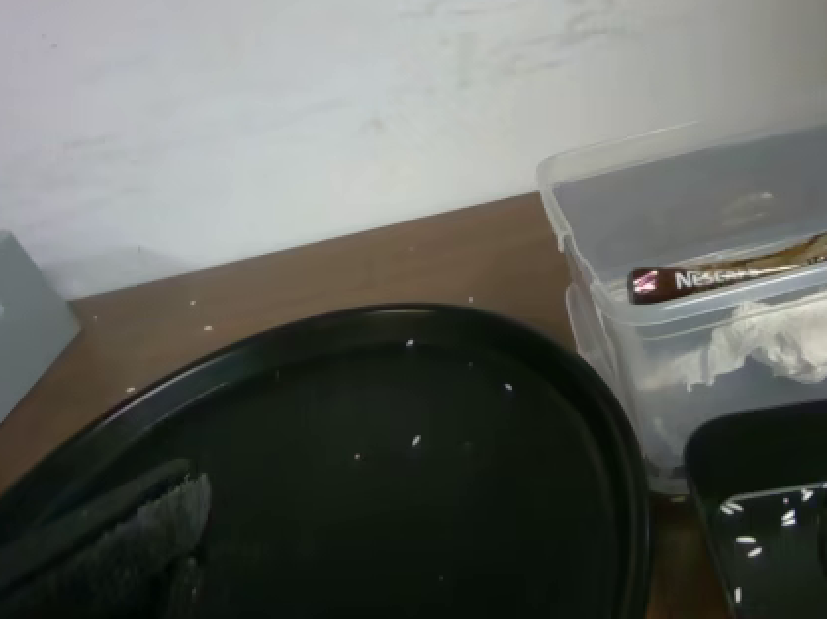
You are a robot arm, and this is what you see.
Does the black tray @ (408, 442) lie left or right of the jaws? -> left
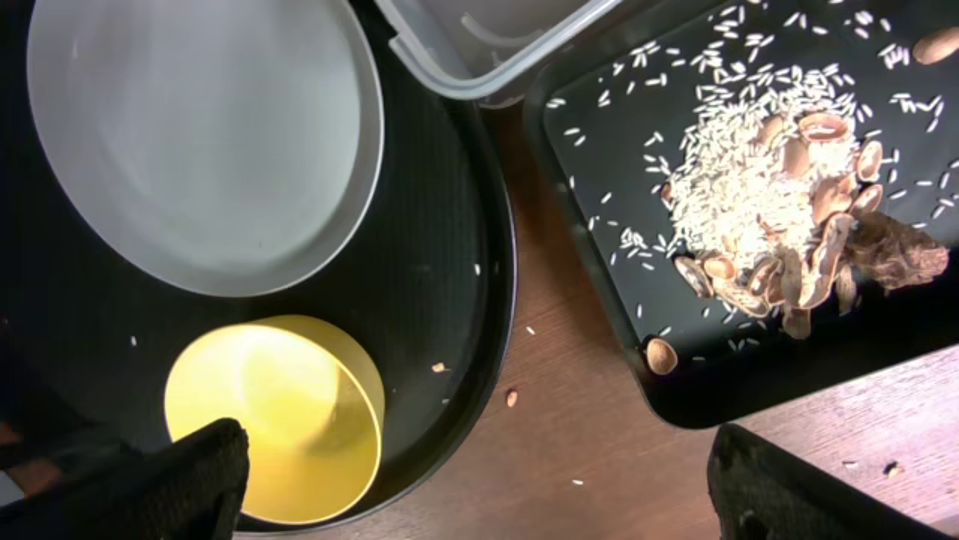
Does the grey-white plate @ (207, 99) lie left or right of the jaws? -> left
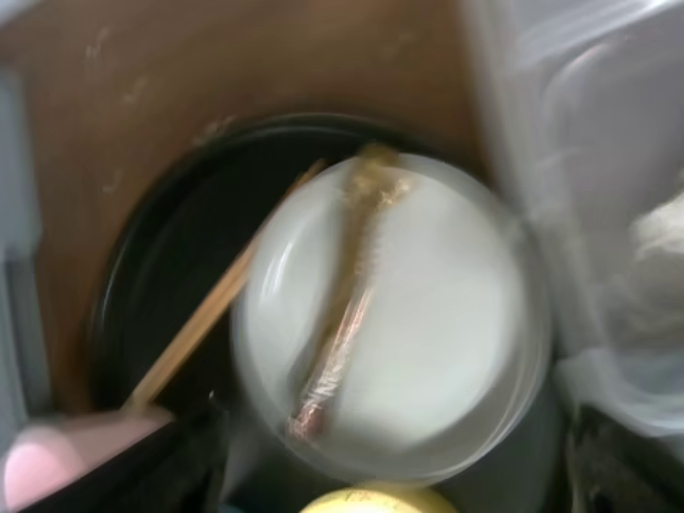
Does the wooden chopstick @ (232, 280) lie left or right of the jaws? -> left
